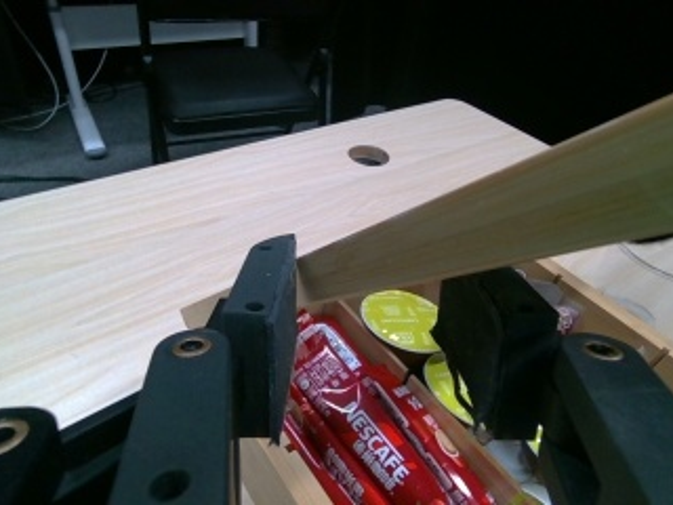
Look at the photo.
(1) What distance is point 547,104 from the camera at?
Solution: Approx. 1229 mm
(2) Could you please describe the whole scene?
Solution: A black two-fingered gripper is positioned over a wooden box with compartments holding red Nescafe packets and containers with yellow-green lids. The box is on a light wood-grain table with a round hole in it, and a wooden panel slants up over the box. A dark chair and a pale table leg are visible in the background.
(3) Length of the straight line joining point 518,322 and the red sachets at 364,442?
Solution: Approx. 139 mm
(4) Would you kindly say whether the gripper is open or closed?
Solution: It is open.
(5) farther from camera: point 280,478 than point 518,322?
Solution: Yes
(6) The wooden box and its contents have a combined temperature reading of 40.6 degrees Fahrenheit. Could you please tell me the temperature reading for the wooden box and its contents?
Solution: The temperature reading is 40.6 degrees Fahrenheit.
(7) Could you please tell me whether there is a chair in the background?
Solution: Yes, there is a dark chair in the background.
